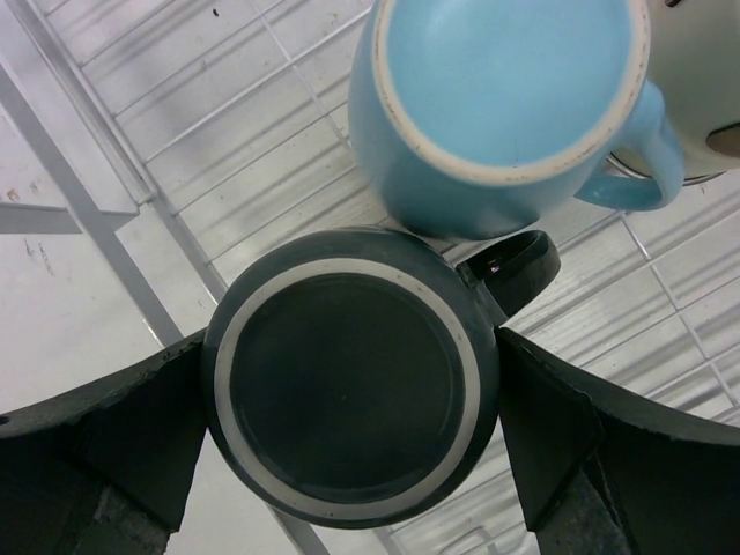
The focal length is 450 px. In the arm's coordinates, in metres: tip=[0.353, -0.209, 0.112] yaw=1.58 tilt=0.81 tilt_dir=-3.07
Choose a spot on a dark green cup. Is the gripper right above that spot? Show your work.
Dark green cup: at (347, 370)
Going straight down, the gripper lands at: (352, 355)
Gap right in the picture: about 0.002 m
Gap up in the picture: about 0.002 m
Picture right, in the arm's axes = (cos(yaw), sin(yaw)) = (cos(1.58), sin(1.58)) = (-0.009, 1.000)
Picture up, in the arm's axes = (-sin(yaw), cos(yaw)) = (-1.000, -0.009)
Move = gap right * picture right + gap up * picture up = 0.002 * (-0.009, 1.000) + 0.002 * (-1.000, -0.009) = (-0.002, 0.002) m
Target = tip + move = (0.353, -0.209) + (-0.002, 0.002) = (0.351, -0.207) m
Distance to move = sqrt((-0.002)^2 + 0.002^2) = 0.003 m
Lined up (within 0.02 m)? 0.003 < 0.02, so yes
